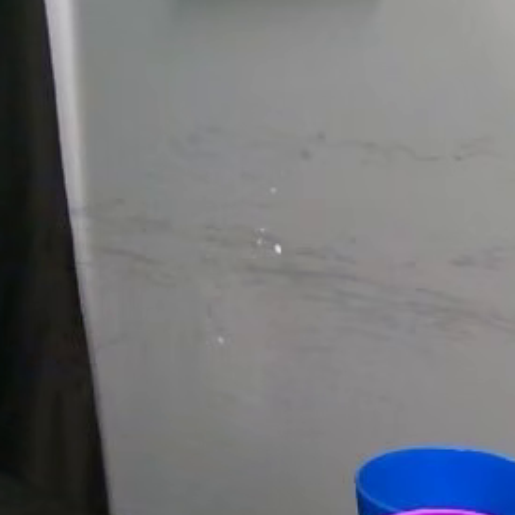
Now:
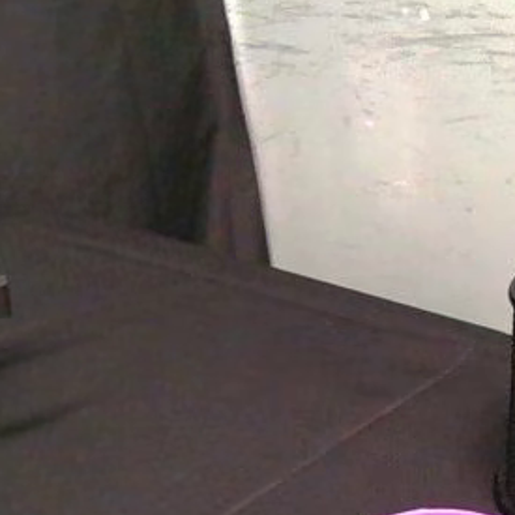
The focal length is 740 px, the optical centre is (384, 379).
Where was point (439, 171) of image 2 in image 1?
[288, 395]
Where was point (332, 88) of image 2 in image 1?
[184, 302]
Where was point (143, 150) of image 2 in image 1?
out of view
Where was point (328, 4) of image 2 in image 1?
[185, 225]
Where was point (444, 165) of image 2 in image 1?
[293, 390]
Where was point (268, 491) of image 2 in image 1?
out of view
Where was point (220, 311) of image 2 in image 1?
out of view
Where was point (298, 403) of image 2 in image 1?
out of view
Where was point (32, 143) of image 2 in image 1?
out of view
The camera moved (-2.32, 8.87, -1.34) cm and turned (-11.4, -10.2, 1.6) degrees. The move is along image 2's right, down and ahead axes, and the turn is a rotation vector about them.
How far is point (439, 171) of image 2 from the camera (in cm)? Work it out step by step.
In image 1: (288, 395)
Lens distortion: small
With the camera's turn undone = (288, 395) rotated by (11.4, 10.2, -1.6) degrees = (419, 247)
Shift in y = 247 - 171 = 76 px
Pixels from centre = 247 - 379 = -132 px
Depth = (focal length * move down - pixels from centre * move ahead) / shift = (740 * 8.87 - (-132) * (-1.34)) / 76 = (6563.8 - 176.88) / 76 = 6386.92 / 76 = 84.0 cm
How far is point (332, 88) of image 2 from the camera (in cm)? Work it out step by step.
In image 1: (184, 302)
Lens distortion: small
With the camera's turn undone = (184, 302) rotated by (11.4, 10.2, -1.6) degrees = (311, 157)
Shift in y = 157 - 88 = 69 px
Pixels from centre = 157 - 379 = -222 px
Depth = (focal length * move down - pixels from centre * move ahead) / shift = (740 * 8.87 - (-222) * (-1.34)) / 69 = (6563.8 - 297.48) / 69 = 6266.32 / 69 = 90.8 cm
